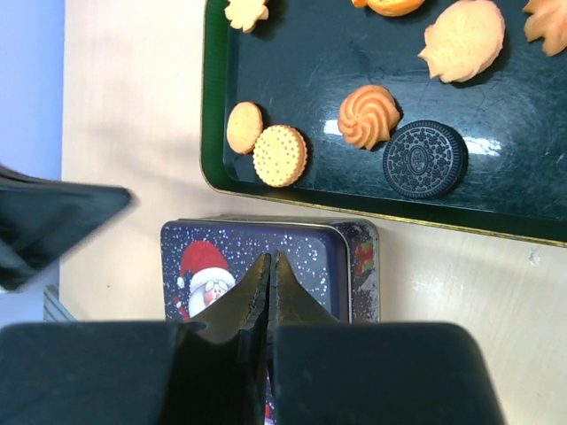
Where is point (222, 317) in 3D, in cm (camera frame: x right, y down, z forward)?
(-1.4, 2.4, 8.1)

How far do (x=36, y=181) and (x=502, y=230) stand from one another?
29.4 cm

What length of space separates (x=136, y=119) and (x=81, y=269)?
0.972ft

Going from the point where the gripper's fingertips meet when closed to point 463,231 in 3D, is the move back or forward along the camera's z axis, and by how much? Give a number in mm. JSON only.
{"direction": "forward", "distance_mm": 34}

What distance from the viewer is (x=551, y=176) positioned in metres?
0.172

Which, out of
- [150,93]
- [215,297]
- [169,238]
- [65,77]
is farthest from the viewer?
[65,77]

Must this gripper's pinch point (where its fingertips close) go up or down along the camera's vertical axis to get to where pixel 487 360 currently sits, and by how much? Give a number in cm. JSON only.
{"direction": "down", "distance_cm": 6.5}

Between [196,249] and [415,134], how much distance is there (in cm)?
17.0

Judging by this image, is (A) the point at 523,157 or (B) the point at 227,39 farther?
(B) the point at 227,39

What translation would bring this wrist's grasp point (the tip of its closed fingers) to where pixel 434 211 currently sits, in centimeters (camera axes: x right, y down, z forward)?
(9.3, -2.1, 5.5)

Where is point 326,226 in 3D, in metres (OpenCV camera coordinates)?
(0.025, 0.007, 0.210)

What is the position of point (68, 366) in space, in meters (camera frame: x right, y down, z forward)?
(-0.020, 0.014, 0.032)

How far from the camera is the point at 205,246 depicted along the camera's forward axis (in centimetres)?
25.4

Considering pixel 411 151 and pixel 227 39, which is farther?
pixel 227 39

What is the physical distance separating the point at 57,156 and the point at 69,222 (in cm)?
46.4

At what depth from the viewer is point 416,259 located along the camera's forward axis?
221 millimetres

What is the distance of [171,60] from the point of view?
0.367 meters

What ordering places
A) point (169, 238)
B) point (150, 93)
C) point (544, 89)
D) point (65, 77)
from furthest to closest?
point (65, 77)
point (150, 93)
point (169, 238)
point (544, 89)

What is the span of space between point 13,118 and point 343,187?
0.581 meters

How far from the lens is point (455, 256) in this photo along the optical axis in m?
0.206

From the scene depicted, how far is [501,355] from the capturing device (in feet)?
0.637

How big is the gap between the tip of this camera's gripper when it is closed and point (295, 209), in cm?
13.3

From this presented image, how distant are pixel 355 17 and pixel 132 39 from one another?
0.302m

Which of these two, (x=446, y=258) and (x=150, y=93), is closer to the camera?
(x=446, y=258)

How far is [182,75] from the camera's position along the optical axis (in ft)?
1.173

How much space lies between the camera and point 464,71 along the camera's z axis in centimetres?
17.7

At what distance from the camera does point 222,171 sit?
1.049 ft
